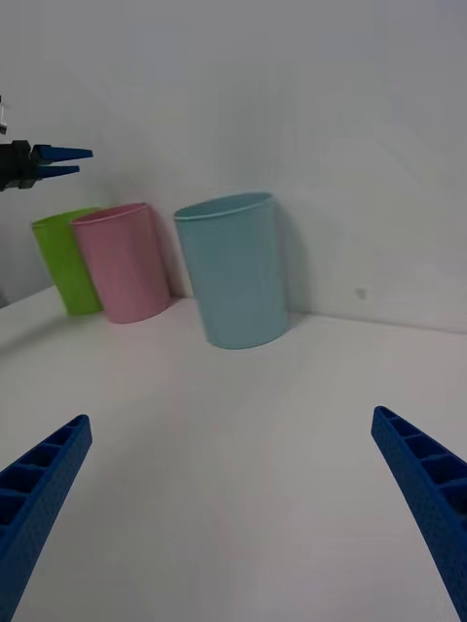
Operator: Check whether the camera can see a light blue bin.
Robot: yes
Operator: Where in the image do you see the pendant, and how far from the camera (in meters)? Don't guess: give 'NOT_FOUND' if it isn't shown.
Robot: NOT_FOUND
